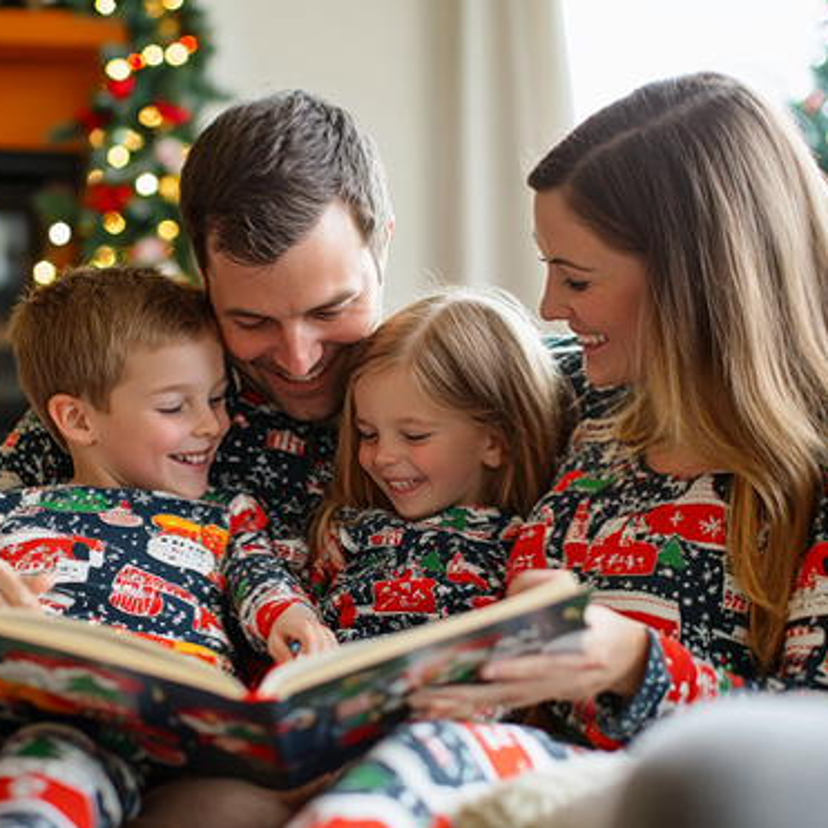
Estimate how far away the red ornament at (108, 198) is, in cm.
370.5
